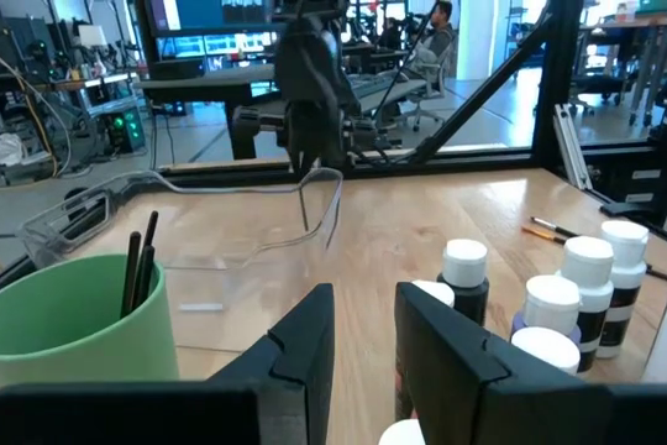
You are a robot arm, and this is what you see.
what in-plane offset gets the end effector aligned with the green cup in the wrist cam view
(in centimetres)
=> 16.2 to the left, 7.3 down
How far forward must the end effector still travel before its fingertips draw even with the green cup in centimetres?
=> 8.5
